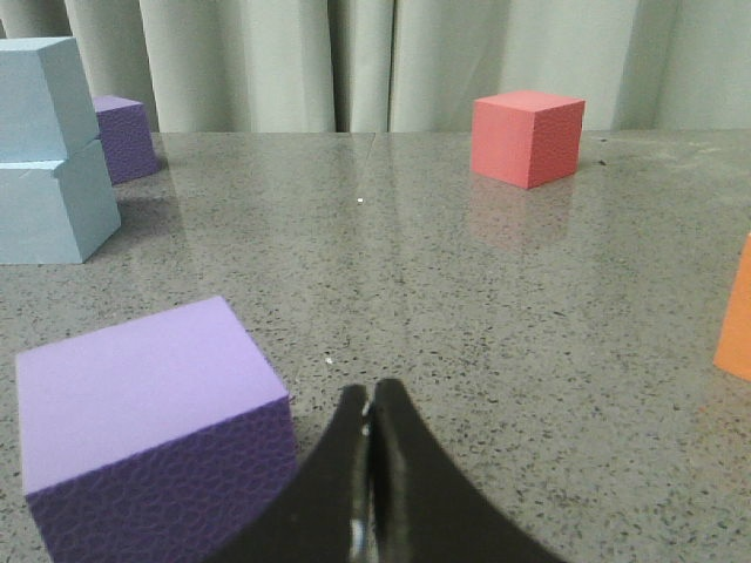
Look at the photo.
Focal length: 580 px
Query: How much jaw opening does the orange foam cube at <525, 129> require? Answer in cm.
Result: roughly 8.4 cm
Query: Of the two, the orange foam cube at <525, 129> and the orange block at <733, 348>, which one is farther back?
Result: Farther: the orange foam cube
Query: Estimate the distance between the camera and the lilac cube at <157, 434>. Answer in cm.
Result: 13.7 cm or so.
